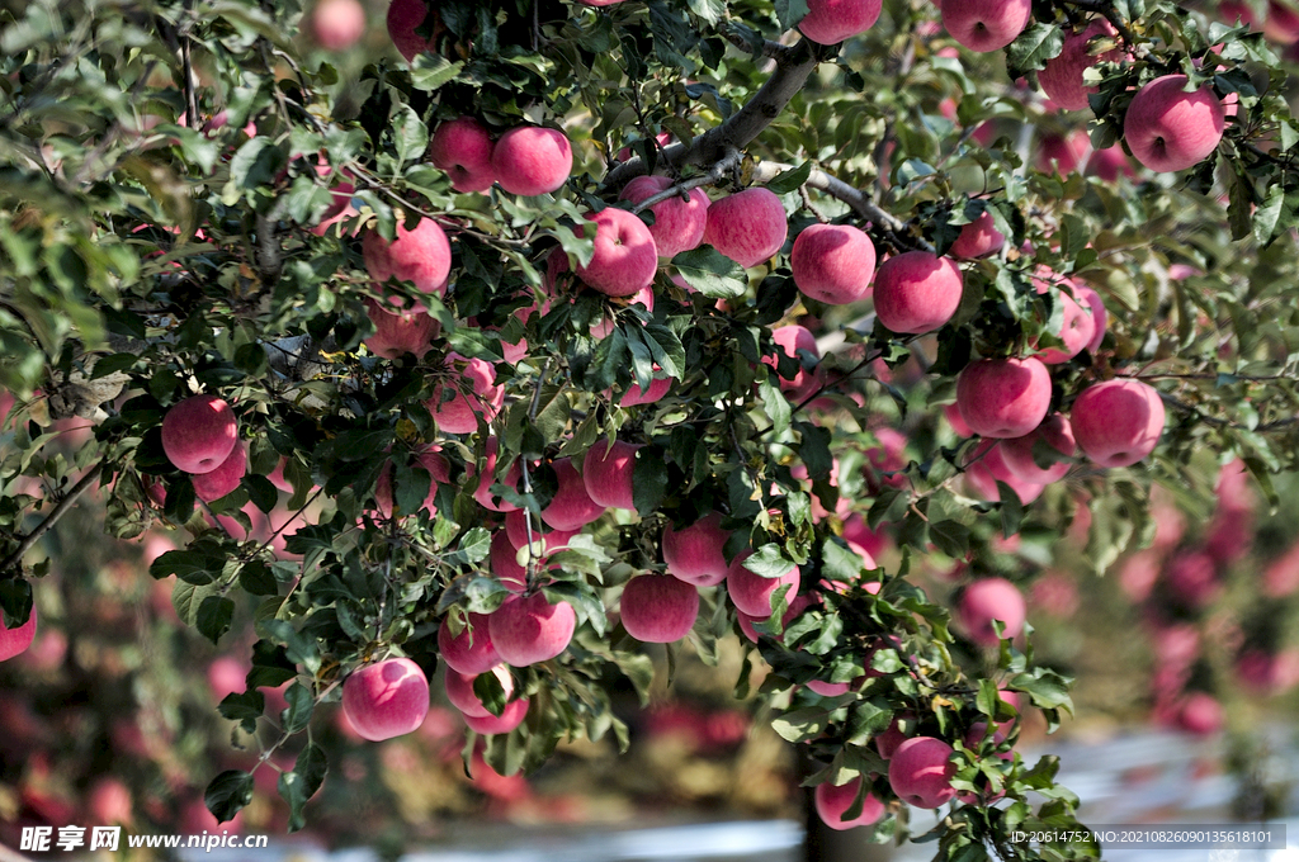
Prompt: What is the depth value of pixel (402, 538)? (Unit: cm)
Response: Pixel (402, 538) sits about 116.3 cm away.

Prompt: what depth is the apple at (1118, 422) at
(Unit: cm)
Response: About 131.4 cm.

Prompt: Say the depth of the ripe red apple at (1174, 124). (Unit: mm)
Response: It's roughly 1133 mm from the lens.

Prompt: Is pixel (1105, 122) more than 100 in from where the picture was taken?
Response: No

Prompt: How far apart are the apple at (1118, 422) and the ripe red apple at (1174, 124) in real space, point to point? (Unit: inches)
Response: Just about 11.5 in.

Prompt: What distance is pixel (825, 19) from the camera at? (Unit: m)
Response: It's roughly 1.055 m from the lens.

